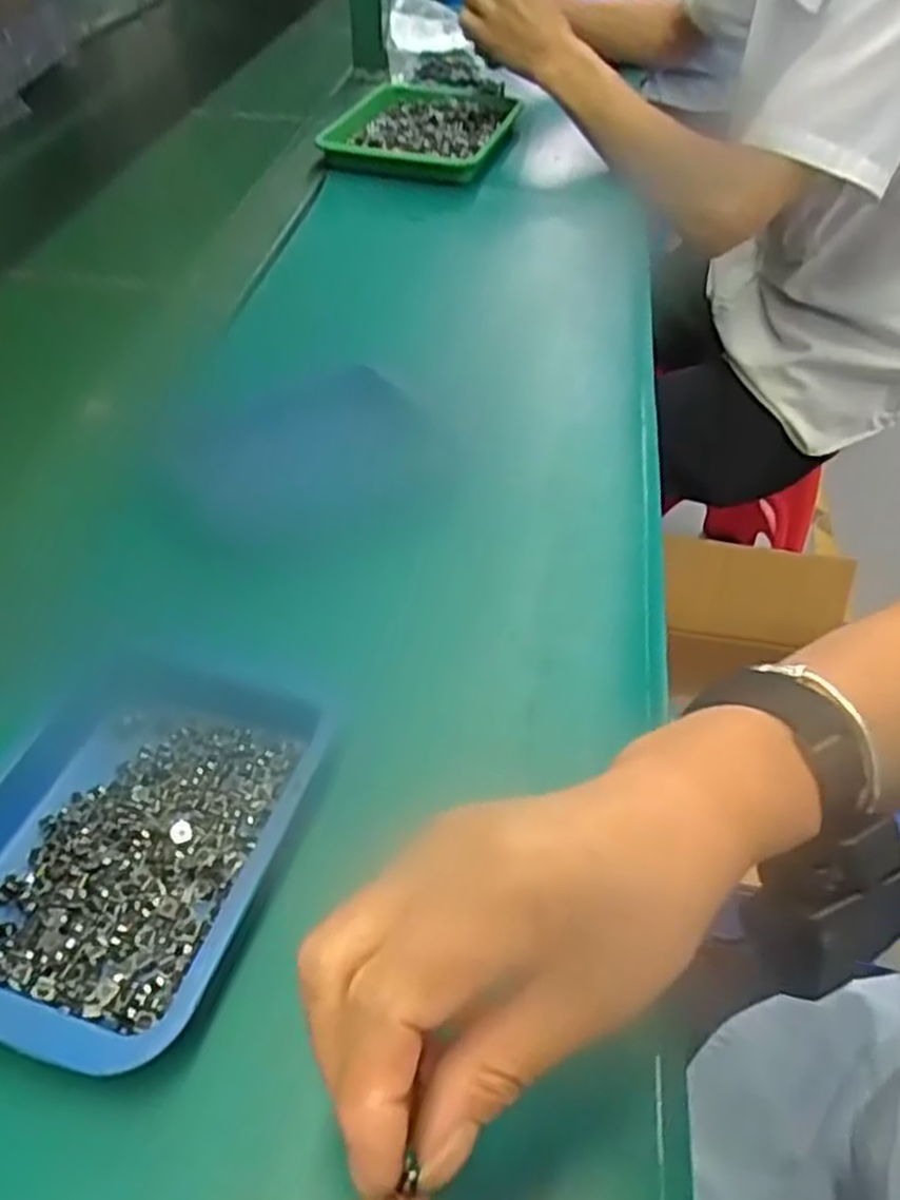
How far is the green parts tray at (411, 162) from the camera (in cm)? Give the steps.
Opposite edges: (332, 122), (507, 143)
Actual size ≈ 18.6 cm
Size in pixels = √((507 - 332)² + (143 - 122)²) = 176 px
Focal length ≈ 840 px
Depth = focal length · actual size / size in pixels = 840 · 18.6 / 176 = 88.8 cm
